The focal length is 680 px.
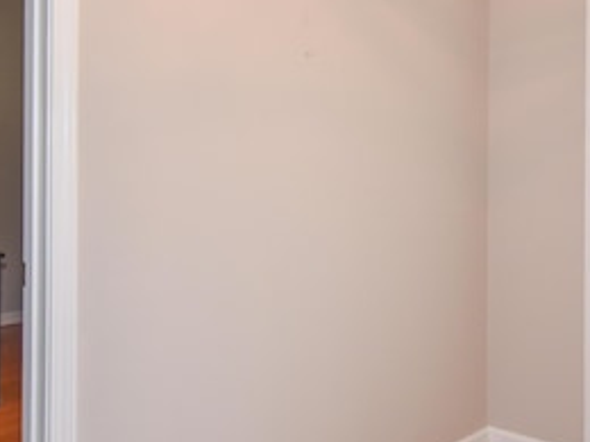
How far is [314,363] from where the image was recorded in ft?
7.86

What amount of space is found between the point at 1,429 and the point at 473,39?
117 inches

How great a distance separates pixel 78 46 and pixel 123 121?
0.22m

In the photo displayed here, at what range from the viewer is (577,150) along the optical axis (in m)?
2.80

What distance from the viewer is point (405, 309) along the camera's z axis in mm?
2747

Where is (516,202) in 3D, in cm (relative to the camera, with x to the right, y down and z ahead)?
(101, -9, 304)

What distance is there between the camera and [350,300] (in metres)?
2.51

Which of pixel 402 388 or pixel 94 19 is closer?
pixel 94 19

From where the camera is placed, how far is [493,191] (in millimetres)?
3113

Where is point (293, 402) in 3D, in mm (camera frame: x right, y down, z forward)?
(6, 598, 2330)

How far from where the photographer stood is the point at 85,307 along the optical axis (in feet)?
5.79

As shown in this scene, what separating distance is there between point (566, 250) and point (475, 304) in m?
0.49

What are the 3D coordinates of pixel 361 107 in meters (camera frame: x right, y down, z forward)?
(0.26, -0.43, 2.49)

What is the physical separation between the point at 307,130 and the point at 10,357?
11.9 ft

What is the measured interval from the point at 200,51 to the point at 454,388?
74.5 inches

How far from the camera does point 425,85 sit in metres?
2.76

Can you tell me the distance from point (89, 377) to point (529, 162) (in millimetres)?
2072

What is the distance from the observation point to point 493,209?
123 inches

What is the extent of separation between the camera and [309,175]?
2327mm
